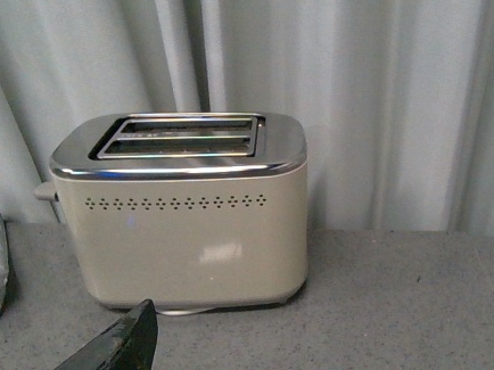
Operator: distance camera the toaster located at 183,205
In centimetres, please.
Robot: 42.1cm
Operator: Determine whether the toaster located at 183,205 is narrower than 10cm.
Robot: no
